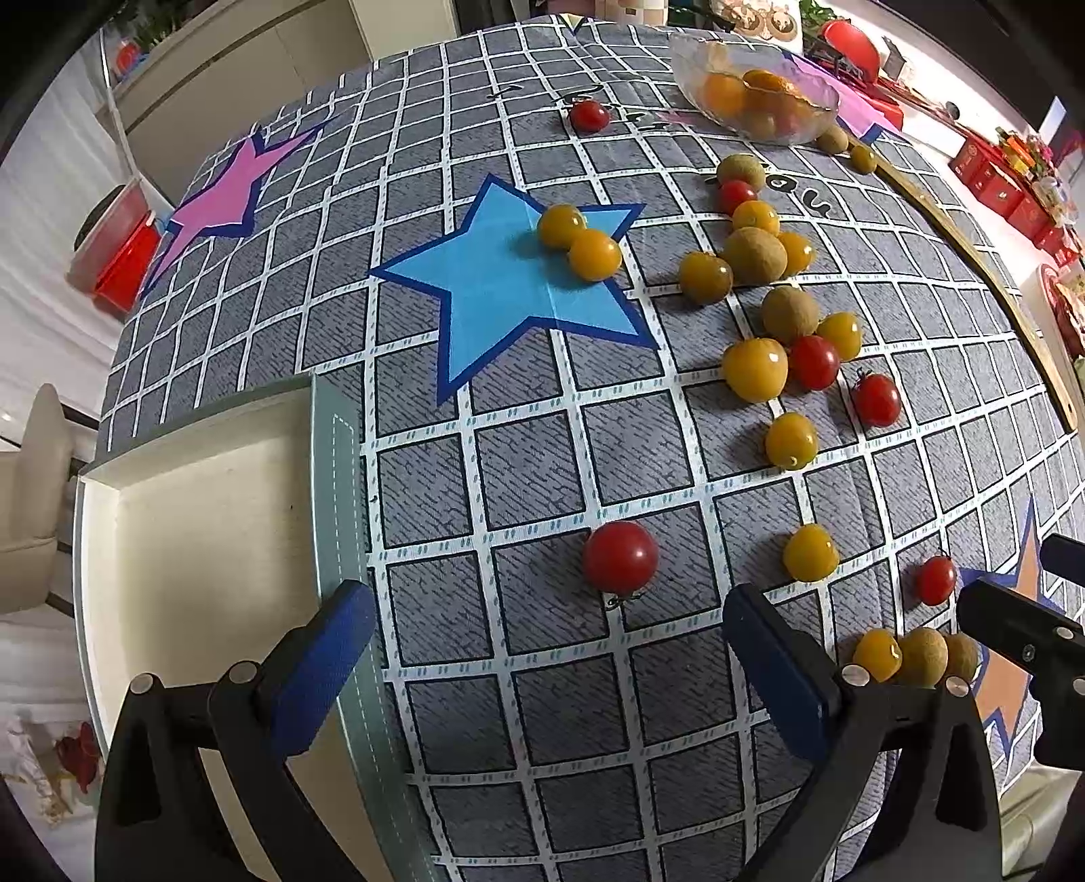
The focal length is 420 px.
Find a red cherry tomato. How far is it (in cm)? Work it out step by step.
Position in the image: (619, 552)
Edges: (583, 558), (658, 558)
Size in pixels = 658 - 583 = 75 px
True size ≈ 2.2 cm
Depth = focal length * true size / size in pixels = 420 * 2.2 / 75 = 12.3 cm
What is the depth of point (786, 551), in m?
0.12
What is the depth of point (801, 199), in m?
0.17
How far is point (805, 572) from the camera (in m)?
0.12
